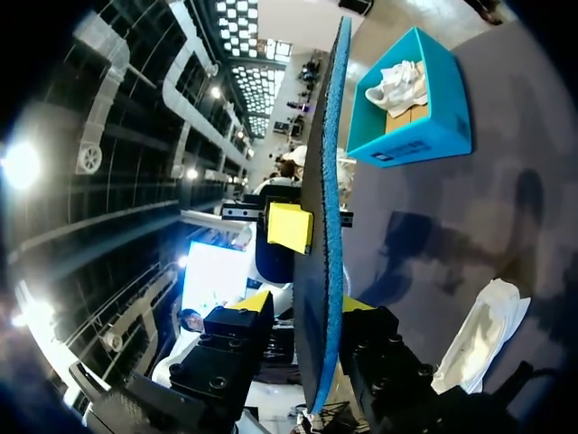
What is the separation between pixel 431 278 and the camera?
0.33m

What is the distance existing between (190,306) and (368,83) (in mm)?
2149

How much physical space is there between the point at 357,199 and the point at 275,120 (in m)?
7.43

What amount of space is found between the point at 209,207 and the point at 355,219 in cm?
730.6

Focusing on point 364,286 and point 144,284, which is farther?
point 144,284

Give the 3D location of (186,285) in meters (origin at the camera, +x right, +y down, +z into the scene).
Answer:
(-1.146, 0.625, 1.567)

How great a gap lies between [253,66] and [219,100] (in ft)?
6.42

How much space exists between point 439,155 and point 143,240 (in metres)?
6.39

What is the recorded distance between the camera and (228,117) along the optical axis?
22.362 ft

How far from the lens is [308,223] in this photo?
85 mm

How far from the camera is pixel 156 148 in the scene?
13.374 feet

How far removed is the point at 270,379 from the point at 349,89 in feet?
17.90

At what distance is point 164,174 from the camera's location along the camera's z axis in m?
4.75

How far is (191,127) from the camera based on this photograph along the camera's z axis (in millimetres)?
5226

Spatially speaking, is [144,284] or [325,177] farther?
[144,284]

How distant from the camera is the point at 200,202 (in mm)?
6682

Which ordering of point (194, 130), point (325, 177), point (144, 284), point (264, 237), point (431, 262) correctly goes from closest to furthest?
point (325, 177) → point (264, 237) → point (431, 262) → point (144, 284) → point (194, 130)

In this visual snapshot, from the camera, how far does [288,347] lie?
129.8 cm

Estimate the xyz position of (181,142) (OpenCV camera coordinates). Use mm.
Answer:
(-4033, -2690, 5068)

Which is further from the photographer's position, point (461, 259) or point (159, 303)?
point (159, 303)

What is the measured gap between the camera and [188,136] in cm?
524.8

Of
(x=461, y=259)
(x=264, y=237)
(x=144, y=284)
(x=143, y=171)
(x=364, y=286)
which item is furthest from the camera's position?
(x=144, y=284)

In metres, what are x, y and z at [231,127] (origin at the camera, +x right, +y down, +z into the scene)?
(-3.051, -4.144, 7.139)
